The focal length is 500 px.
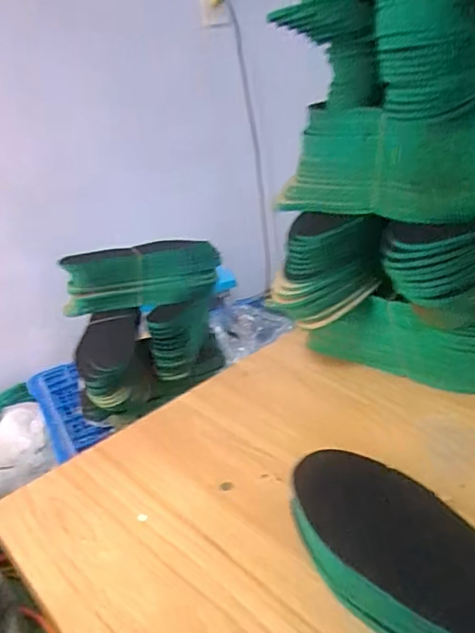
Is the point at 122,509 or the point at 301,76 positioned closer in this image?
the point at 122,509

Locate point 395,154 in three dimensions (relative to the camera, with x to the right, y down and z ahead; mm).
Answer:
(141, -144, 448)

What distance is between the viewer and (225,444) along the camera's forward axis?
0.488 metres

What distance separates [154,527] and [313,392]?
0.753 ft

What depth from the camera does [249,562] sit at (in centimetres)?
36.9

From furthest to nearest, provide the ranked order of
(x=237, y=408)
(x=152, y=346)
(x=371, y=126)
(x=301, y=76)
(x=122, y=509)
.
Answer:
1. (x=301, y=76)
2. (x=152, y=346)
3. (x=237, y=408)
4. (x=371, y=126)
5. (x=122, y=509)

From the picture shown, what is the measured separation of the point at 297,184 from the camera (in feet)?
1.797

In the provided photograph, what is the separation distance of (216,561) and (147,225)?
4.121ft

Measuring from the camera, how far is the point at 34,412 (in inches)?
58.88

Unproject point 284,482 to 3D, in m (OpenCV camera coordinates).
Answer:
(0.040, 0.143, 0.435)

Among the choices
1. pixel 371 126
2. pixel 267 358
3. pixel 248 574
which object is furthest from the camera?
pixel 267 358

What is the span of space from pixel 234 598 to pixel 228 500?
0.090 meters

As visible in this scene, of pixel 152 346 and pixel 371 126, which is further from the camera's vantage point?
pixel 152 346

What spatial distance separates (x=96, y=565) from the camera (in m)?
0.383

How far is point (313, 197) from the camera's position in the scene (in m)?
0.531

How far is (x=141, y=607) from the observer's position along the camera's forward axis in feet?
1.142

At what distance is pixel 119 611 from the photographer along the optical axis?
347 mm

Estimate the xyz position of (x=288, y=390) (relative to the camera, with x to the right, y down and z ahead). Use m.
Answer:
(0.057, 0.083, 0.564)

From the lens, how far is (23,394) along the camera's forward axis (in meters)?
1.596

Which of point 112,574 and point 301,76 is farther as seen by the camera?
point 301,76

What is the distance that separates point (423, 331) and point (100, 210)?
1110 mm

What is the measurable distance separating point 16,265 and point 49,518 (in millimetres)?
1308

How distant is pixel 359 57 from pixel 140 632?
1.583ft
